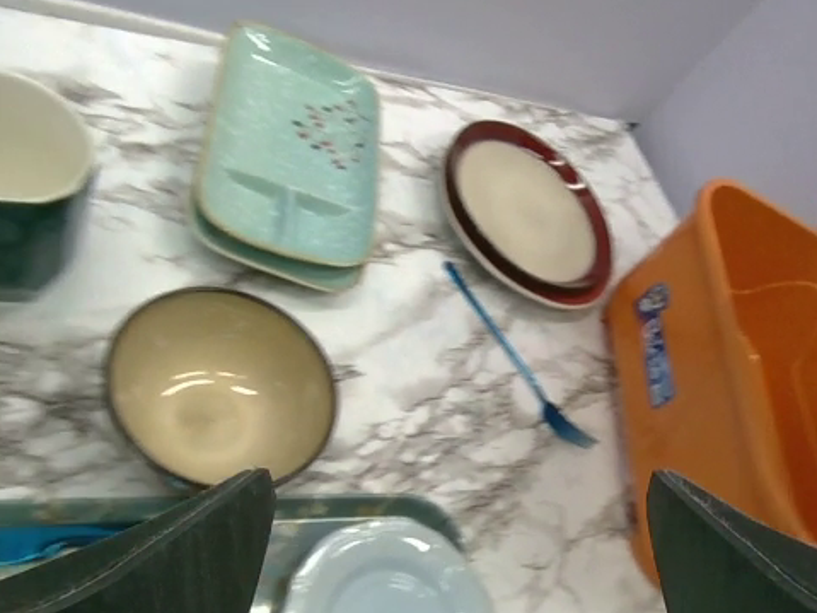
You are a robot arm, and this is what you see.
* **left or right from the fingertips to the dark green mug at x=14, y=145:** Left.
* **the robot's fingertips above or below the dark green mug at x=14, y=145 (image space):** Below.
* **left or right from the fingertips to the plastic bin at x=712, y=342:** Right.
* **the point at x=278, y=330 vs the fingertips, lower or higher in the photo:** Higher.
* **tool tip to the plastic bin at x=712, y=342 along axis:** 0.30 m.
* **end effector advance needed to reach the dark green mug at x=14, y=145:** 0.22 m.
